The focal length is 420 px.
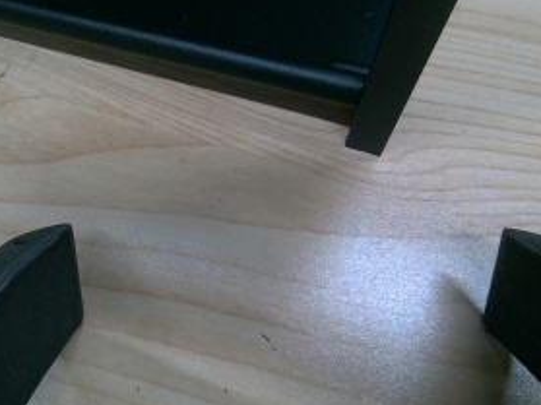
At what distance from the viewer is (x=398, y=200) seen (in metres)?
0.13

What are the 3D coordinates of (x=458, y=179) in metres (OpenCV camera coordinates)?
(0.059, -0.007, 0.137)

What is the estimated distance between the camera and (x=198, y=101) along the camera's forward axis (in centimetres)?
14.6

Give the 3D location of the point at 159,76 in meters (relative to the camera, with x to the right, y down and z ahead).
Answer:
(-0.040, -0.045, 0.149)

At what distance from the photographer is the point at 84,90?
147 mm

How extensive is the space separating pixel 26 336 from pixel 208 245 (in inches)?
2.47

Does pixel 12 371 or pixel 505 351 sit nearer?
pixel 12 371

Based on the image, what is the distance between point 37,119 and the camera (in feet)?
0.46

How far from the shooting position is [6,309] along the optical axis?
62 millimetres

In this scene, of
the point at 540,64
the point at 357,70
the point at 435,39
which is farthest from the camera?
the point at 540,64

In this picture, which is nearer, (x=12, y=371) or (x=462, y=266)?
(x=12, y=371)

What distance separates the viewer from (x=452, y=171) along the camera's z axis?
13.8 centimetres

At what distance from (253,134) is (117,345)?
0.254 feet

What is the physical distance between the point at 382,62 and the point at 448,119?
0.05 metres

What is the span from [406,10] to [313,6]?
50 mm

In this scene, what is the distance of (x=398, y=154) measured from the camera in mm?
140

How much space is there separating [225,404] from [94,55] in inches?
5.01

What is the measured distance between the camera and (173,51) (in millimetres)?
131

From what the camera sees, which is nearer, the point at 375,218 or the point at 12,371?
the point at 12,371

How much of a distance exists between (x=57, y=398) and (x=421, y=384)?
93 mm

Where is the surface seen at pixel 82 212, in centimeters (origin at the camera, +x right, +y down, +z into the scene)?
(-5.8, 0.3, 12.7)

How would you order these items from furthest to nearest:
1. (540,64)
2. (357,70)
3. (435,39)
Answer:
(540,64) → (357,70) → (435,39)

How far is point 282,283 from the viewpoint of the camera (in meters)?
0.12
